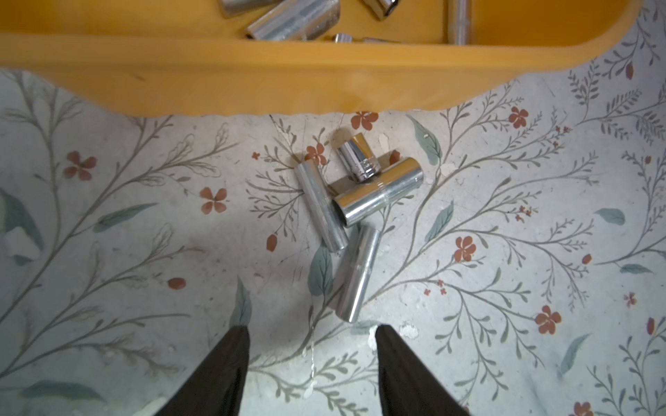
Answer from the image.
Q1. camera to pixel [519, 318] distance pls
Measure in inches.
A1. 5.6 in

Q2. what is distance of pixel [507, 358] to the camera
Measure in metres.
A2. 0.140 m

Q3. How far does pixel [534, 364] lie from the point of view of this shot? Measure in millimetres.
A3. 142 mm

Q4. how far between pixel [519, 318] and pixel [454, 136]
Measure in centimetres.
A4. 11.0 cm

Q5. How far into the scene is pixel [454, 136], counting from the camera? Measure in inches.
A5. 5.5 in

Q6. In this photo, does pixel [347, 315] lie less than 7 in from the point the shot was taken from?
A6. yes

